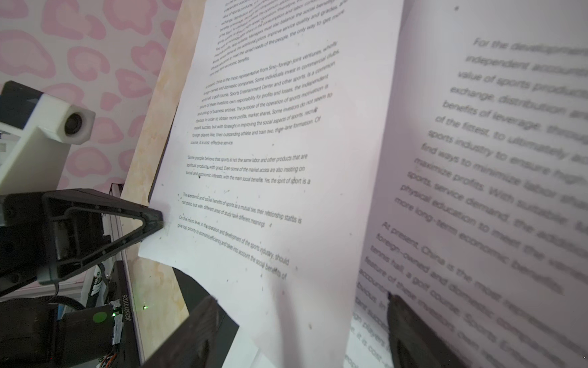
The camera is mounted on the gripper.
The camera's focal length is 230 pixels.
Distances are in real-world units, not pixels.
How long would a straight line from the point at column 317, row 135 to the point at column 407, row 256 be?
About 7.2 cm.
Is the distance from the camera to the point at column 432, row 355 smaller than the distance from the camera to the point at column 445, row 82?
Yes
I want to know how far the point at column 445, row 82 is from the point at column 56, row 22.
57.9 cm or so.
Need depth of the point at column 317, row 135 from the camera.
The point at column 317, row 135 sits about 12.5 cm away.
depth from camera for the point at column 148, row 101
Somewhere near 50.5 cm.
